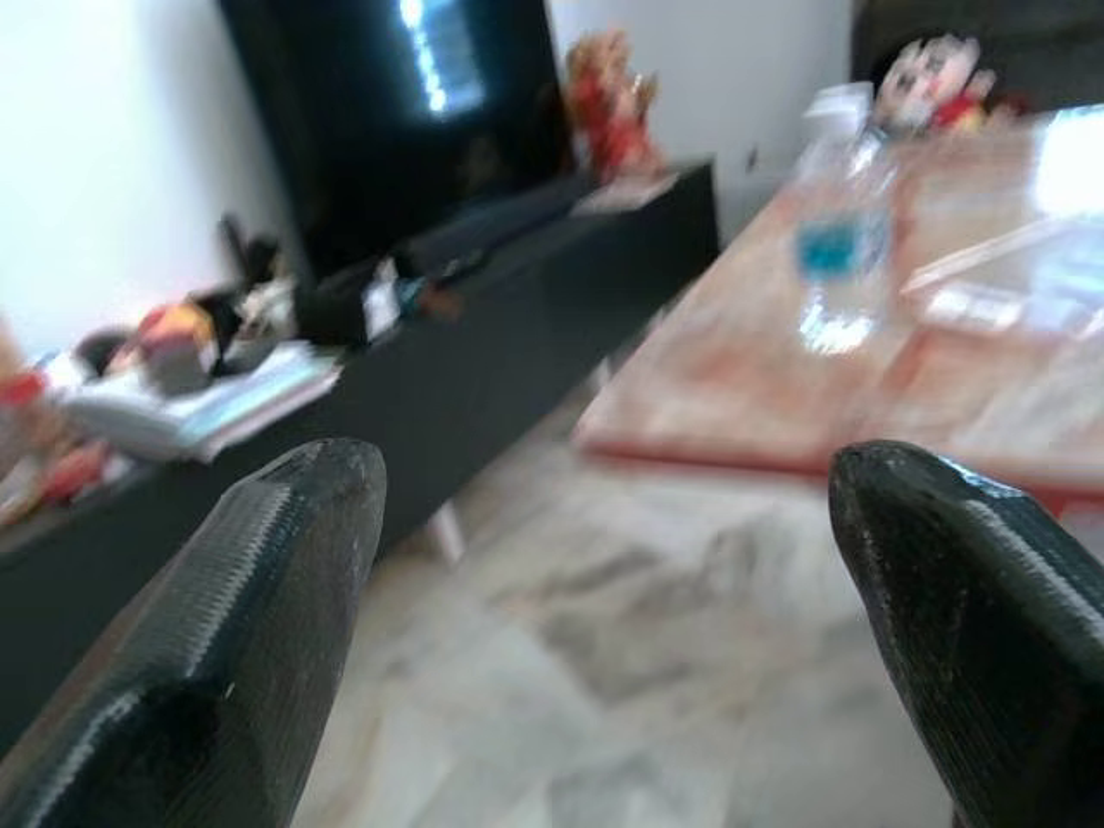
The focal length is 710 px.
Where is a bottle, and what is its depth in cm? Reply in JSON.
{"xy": [846, 171], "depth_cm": 39.3}
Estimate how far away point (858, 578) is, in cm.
9.5
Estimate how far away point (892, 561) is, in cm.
8.3
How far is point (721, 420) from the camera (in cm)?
38.3
